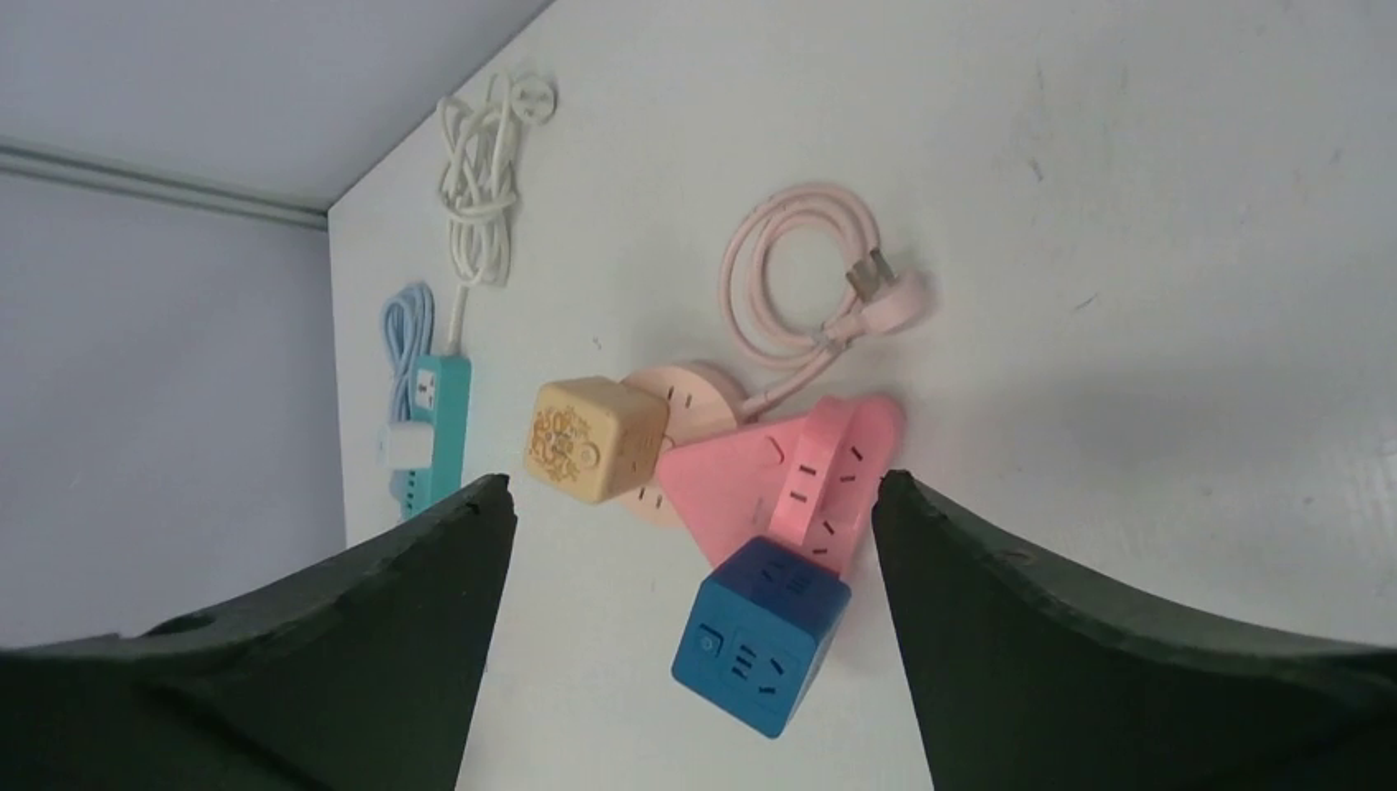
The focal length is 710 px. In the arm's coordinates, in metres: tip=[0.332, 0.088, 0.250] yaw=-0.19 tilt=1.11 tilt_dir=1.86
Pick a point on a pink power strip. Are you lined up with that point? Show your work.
Pink power strip: at (775, 478)
Going straight down, the gripper lands at: (1040, 444)
Error right in the picture: about -0.117 m
Error up in the picture: about -0.018 m
Picture right, in the arm's axes = (cos(yaw), sin(yaw)) = (cos(-0.19), sin(-0.19)) = (0.982, -0.189)
Picture up, in the arm's axes = (-sin(yaw), cos(yaw)) = (0.189, 0.982)
Move = error right * picture right + error up * picture up = -0.117 * (0.982, -0.189) + (-0.018) * (0.189, 0.982) = (-0.118, 0.004) m
New position = tip + move = (0.332, 0.088) + (-0.118, 0.004) = (0.214, 0.092) m
Distance to move = sqrt((-0.118)^2 + 0.004^2) = 0.118 m
Lined up (within 0.02 m)? 0.118 >= 0.02, so no
